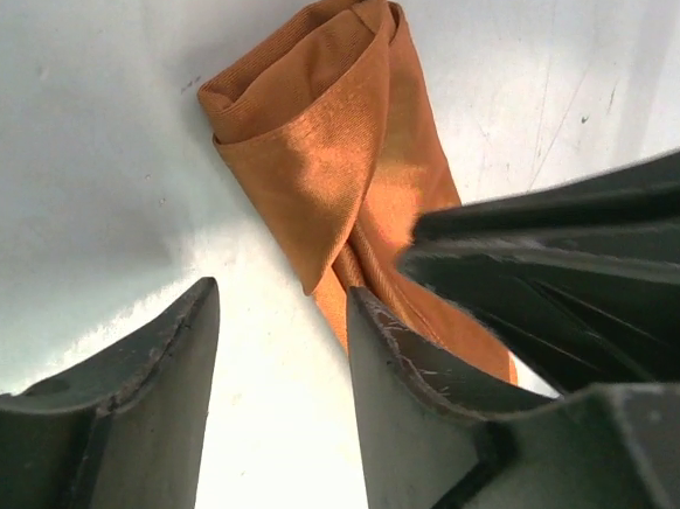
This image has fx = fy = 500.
Query: I need the distance between the fingertips and the rust-orange cloth napkin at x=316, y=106. Use cm.
Result: 5.5
